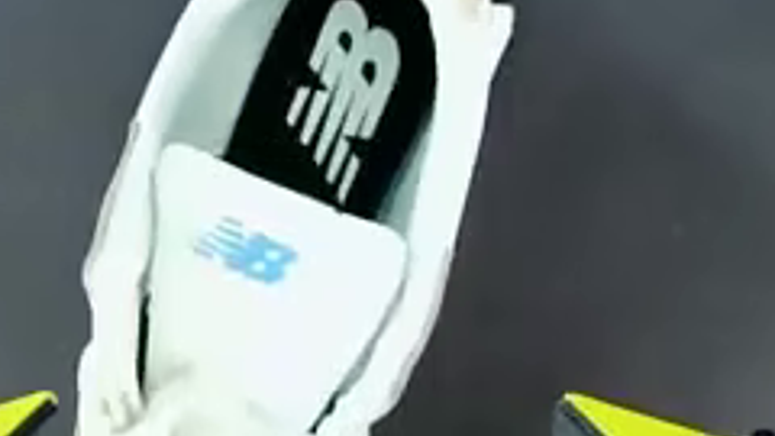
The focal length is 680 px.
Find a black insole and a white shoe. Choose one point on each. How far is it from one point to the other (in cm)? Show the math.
Black insole: at (334, 114), depth ≈ 21.4 cm
White shoe: at (276, 230), depth ≈ 16.9 cm
Gap in the image plane ≈ 3.5 cm
Depth gap = 21.4 - 16.9 = 4.5 cm
Total distance = √(gap in the image plane² + depth gap²) = √(3.5² + 4.5²) = 5.7 cm
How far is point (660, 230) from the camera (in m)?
0.24
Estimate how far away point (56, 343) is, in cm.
27.9
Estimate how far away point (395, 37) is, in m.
0.21
